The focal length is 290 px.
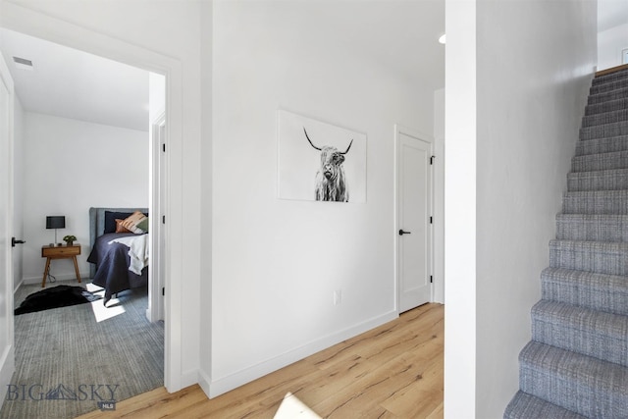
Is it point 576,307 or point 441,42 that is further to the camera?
point 441,42

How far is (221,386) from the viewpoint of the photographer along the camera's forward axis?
5.93 feet

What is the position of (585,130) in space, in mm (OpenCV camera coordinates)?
(2188, -641, 2305)

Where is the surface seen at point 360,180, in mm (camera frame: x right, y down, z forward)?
(448, -283, 2748)

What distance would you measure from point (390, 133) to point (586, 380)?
249 cm

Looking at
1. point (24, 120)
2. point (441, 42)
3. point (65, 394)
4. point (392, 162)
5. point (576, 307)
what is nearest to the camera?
point (576, 307)

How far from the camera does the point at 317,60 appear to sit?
2.38 m

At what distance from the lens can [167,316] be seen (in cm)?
185

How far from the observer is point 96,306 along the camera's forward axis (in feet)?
11.1

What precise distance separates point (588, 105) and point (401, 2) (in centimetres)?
201

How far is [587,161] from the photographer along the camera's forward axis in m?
2.06

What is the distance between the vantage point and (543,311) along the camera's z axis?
1417 mm

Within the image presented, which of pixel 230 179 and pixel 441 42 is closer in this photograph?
pixel 230 179

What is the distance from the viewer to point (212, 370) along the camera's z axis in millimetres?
1789

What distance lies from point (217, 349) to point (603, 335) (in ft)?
6.50

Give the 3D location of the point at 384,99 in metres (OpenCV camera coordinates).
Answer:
(0.74, -1.16, 3.01)

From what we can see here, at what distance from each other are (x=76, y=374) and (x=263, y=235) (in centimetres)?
161

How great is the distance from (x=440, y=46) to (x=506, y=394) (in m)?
2.74

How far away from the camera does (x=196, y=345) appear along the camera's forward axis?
193 cm

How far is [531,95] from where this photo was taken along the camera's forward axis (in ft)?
4.72

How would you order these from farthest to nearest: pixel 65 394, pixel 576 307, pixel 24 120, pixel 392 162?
pixel 24 120 → pixel 392 162 → pixel 65 394 → pixel 576 307

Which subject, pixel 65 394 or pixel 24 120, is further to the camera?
pixel 24 120

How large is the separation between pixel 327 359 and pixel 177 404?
3.50 feet
